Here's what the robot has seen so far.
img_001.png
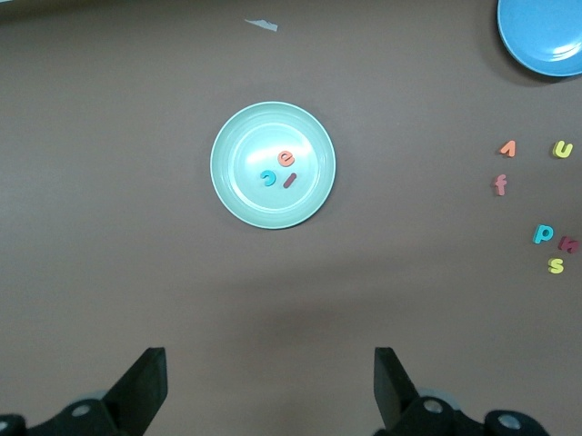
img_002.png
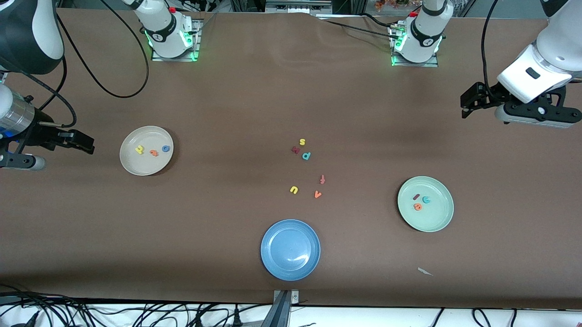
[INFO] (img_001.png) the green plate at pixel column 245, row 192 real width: 197 mm
